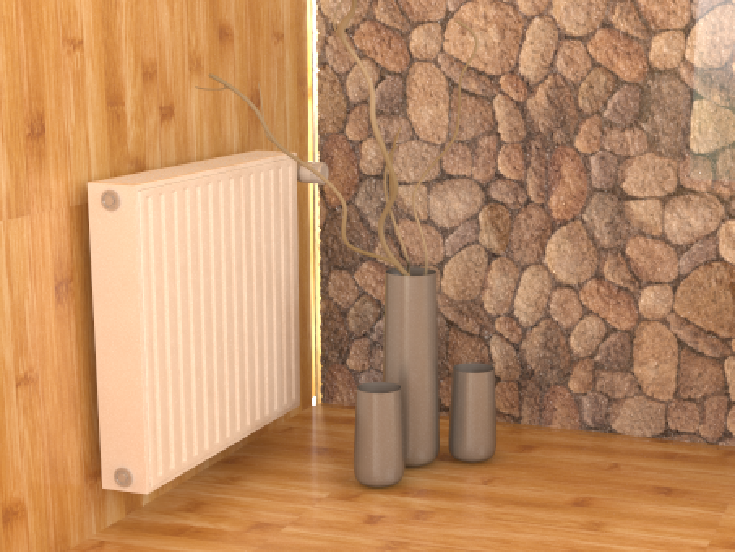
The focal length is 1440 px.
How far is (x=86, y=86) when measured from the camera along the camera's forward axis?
2802 millimetres

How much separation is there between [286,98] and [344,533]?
1169mm

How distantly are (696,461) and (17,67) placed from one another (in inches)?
68.5

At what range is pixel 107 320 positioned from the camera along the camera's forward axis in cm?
281

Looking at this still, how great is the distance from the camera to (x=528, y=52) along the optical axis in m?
3.44

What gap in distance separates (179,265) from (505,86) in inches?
39.5

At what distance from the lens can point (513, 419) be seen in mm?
3613

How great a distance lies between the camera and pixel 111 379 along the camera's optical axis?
2837 mm

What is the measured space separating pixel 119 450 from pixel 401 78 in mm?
1226

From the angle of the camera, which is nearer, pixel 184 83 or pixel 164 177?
pixel 164 177

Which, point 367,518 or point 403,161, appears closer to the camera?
point 367,518

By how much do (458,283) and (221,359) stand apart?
762 millimetres

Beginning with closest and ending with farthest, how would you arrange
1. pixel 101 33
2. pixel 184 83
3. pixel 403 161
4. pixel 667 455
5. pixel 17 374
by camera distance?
1. pixel 17 374
2. pixel 101 33
3. pixel 184 83
4. pixel 667 455
5. pixel 403 161

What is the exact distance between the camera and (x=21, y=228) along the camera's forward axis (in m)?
2.65

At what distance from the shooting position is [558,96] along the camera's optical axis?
3.43 meters

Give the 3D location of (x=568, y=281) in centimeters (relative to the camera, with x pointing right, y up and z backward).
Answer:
(49, -1, -349)

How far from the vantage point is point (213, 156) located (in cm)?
326

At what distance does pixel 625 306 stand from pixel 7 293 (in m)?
1.50

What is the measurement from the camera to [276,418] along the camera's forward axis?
11.0 feet

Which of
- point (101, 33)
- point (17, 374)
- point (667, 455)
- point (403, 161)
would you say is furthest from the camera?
point (403, 161)

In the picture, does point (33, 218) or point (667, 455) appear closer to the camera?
point (33, 218)

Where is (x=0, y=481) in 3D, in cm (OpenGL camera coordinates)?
(-64, -37, -264)

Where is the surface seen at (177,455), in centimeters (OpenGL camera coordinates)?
(-38, -36, -294)
